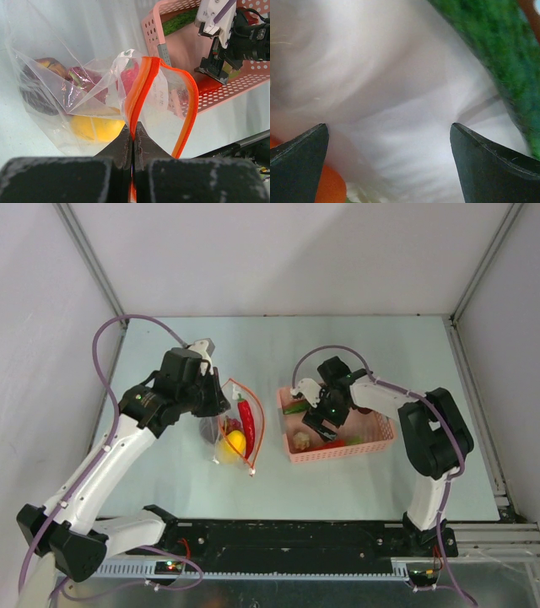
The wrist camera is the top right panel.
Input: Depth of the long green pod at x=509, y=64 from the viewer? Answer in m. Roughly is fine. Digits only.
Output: 0.10
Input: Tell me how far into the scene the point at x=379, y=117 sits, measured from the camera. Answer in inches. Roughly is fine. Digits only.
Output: 6
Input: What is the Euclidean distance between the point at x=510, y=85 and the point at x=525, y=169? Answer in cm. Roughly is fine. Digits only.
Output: 5
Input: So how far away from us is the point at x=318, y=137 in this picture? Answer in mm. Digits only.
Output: 123
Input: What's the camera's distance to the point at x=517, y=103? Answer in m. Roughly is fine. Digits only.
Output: 0.12
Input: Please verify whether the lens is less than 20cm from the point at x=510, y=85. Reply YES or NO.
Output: YES
